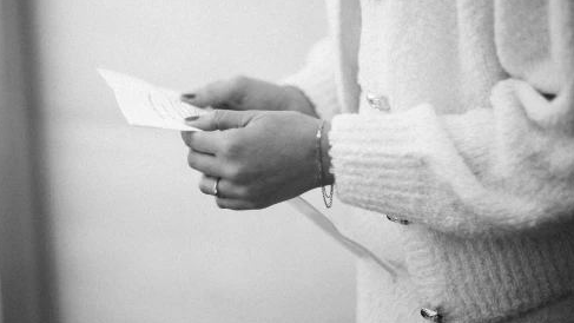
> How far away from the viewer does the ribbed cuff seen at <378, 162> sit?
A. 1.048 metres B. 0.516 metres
B
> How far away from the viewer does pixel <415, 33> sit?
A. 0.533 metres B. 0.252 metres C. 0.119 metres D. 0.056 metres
A
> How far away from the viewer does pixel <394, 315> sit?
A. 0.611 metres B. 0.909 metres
A
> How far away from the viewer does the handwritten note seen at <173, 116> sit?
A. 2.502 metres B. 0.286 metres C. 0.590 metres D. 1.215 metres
C
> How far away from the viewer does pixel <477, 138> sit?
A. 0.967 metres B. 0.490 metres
B
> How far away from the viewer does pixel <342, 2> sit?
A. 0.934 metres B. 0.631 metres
B
